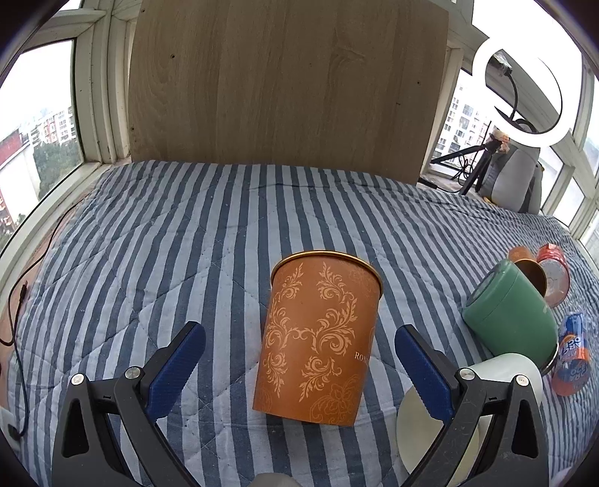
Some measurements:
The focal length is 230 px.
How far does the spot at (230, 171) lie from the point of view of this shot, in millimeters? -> It's about 305 mm away.
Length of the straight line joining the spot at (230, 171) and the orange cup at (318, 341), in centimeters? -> 28.3 cm or so.
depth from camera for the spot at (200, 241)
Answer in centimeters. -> Around 20.7 cm.
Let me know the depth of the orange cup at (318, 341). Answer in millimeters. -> Depth: 98 mm.
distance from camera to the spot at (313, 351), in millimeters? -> About 95 mm from the camera.
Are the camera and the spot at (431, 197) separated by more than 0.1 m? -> yes
